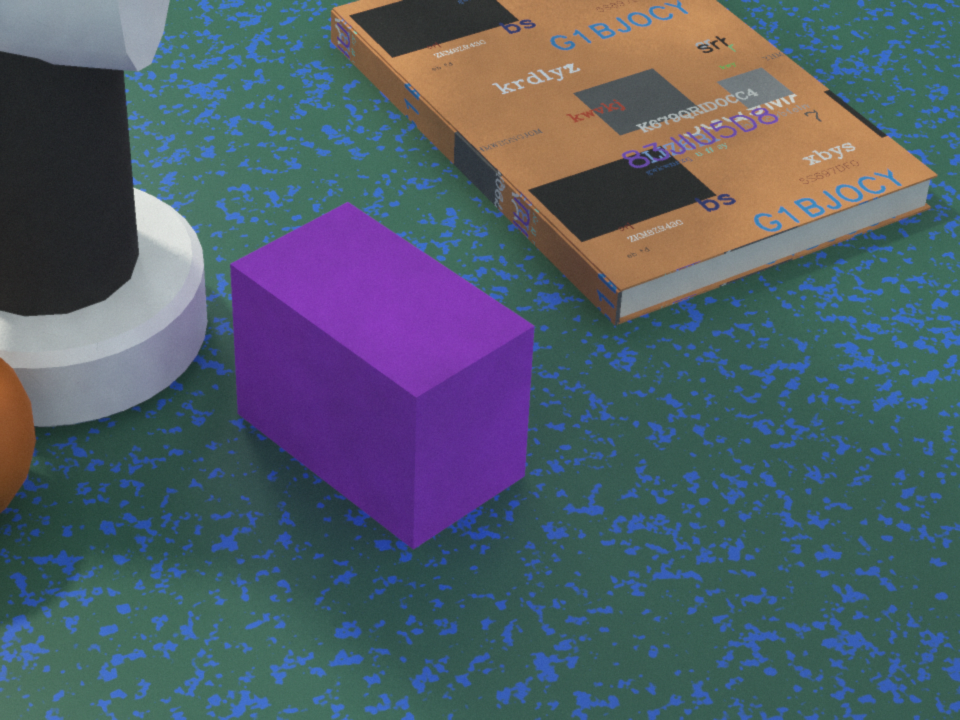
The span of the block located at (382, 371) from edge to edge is 9 centimeters.
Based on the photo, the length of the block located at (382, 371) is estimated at 12 centimeters.
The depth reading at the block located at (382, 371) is 70 centimeters.
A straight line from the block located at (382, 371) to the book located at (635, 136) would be 24 centimeters long.
